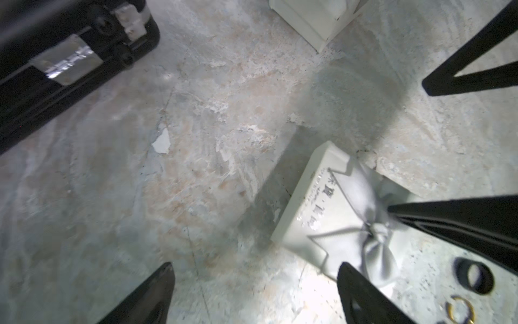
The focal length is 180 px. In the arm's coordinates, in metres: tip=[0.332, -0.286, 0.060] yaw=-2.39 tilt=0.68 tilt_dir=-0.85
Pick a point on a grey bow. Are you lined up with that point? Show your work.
Grey bow: at (360, 195)
Going straight down, the gripper lands at: (254, 247)
Error right in the picture ≈ 0.066 m
Error up in the picture ≈ 0.035 m
Picture right, in the arm's axes = (cos(yaw), sin(yaw)) = (cos(-2.39), sin(-2.39)) = (-0.731, -0.683)
Picture up, in the arm's axes = (-sin(yaw), cos(yaw)) = (0.683, -0.731)
Move = error right × picture right + error up × picture up = 0.066 × (-0.731, -0.683) + 0.035 × (0.683, -0.731) = (-0.024, -0.071) m
New position = tip + move = (0.332, -0.286) + (-0.024, -0.071) = (0.308, -0.357) m
Length of the move = √((-0.024)² + (-0.071)²) = 0.075 m
Lined up (within 0.02 m)? 0.075 ≥ 0.02, so no
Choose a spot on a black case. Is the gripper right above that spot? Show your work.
Black case: at (56, 56)
Going straight down, the gripper lands at: (254, 247)
Error right in the picture ≈ -0.131 m
Error up in the picture ≈ 0.122 m
Picture right, in the arm's axes = (cos(yaw), sin(yaw)) = (cos(-2.39), sin(-2.39)) = (-0.731, -0.683)
Picture up, in the arm's axes = (-sin(yaw), cos(yaw)) = (0.683, -0.731)
Move = error right × picture right + error up × picture up = -0.131 × (-0.731, -0.683) + 0.122 × (0.683, -0.731) = (0.179, 0.000) m
New position = tip + move = (0.332, -0.286) + (0.179, 0.000) = (0.511, -0.286) m
Length of the move = √(0.179² + 0.000²) = 0.179 m
Lined up (within 0.02 m)? 0.179 ≥ 0.02, so no
